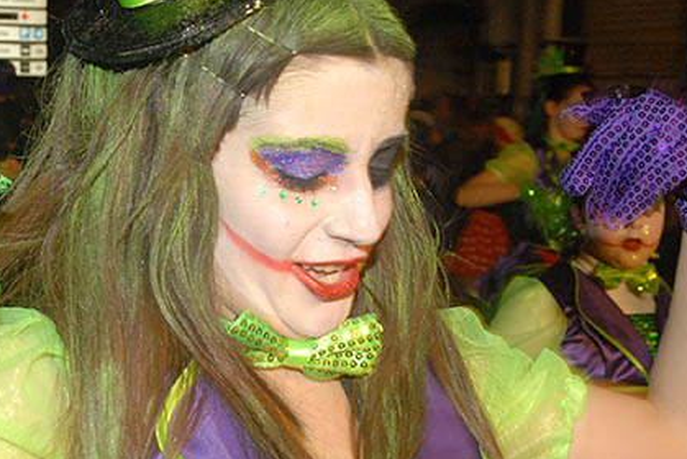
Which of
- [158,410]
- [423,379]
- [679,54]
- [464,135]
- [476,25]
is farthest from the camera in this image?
[476,25]

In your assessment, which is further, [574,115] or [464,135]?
[464,135]

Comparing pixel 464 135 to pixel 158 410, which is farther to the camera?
pixel 464 135

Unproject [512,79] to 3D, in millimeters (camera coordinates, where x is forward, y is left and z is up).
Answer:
(13803, -1852, 1656)

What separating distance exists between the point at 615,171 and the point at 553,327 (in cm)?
165

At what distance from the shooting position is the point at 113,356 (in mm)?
1503

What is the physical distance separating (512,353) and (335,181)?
22.3 inches

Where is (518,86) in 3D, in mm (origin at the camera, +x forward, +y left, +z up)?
(13686, -1908, 1569)

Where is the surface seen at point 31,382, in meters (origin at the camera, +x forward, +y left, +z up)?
(1.47, 0.39, -0.19)

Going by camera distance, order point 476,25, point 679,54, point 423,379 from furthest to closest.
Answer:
point 476,25 → point 679,54 → point 423,379

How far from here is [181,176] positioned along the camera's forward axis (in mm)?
1529

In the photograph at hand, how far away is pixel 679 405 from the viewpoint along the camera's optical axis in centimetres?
185

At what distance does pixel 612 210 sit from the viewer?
1843 millimetres

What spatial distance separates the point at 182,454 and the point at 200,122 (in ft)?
1.38

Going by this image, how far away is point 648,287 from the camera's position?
3.60 meters

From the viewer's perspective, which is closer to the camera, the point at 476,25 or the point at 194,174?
the point at 194,174

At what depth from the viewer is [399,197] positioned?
72.8 inches

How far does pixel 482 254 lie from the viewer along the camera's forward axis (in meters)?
6.14

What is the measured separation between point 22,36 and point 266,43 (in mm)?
19870

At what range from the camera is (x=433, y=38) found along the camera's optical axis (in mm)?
15390

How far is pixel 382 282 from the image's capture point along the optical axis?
5.93ft

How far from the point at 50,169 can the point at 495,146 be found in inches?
258

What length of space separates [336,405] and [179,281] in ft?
1.18
